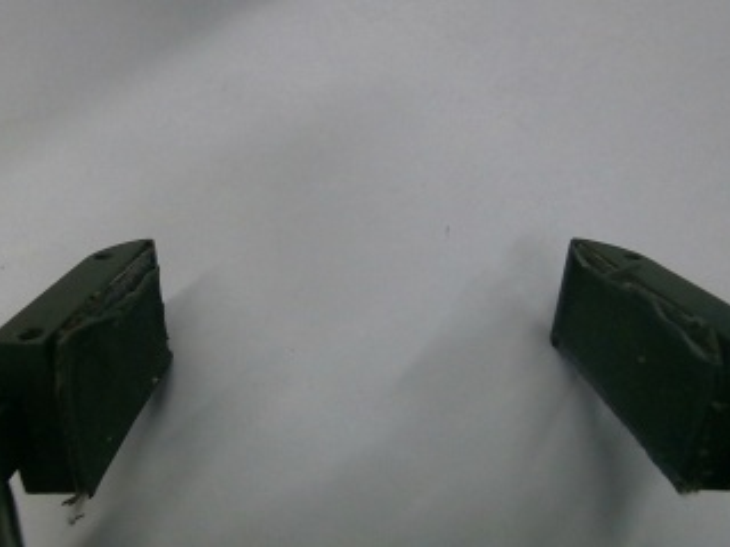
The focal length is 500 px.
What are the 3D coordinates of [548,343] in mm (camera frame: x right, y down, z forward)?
(38, 14, 106)

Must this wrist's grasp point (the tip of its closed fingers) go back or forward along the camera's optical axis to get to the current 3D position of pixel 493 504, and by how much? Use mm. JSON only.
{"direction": "back", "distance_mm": 20}

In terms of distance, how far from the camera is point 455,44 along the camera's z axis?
14.3cm

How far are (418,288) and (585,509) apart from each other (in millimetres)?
51

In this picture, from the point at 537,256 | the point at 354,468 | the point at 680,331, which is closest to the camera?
the point at 680,331

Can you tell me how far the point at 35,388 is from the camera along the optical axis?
58mm

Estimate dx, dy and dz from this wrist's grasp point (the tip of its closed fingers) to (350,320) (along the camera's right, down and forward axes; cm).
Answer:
(-0.5, 0.8, -0.7)

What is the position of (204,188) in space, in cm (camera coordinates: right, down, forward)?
(-3.9, -2.1, 11.7)

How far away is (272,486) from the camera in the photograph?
0.294ft

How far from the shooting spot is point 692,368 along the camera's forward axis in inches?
2.61

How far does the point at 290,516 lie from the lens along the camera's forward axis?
0.09m

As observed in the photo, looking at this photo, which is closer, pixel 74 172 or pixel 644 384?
pixel 644 384

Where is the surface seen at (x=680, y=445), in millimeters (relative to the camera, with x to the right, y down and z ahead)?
(42, 23, 69)

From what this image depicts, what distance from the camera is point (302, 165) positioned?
0.12m

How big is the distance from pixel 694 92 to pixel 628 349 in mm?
101

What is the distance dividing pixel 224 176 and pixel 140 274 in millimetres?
46

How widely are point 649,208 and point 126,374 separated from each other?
119 mm

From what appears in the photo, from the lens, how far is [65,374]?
2.33 inches

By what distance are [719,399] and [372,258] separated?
2.60 inches

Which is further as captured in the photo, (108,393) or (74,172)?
(74,172)

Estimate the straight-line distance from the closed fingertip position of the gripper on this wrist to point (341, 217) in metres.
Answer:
0.02

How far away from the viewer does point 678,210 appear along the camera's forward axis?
123 millimetres

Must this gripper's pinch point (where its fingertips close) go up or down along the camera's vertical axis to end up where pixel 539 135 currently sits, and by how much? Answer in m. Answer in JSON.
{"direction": "up", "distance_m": 0.037}

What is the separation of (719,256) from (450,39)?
0.290 ft

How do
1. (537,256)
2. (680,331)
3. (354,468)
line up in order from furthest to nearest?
(537,256) → (354,468) → (680,331)

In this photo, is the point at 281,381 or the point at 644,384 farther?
the point at 281,381

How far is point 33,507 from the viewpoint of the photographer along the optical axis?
82mm
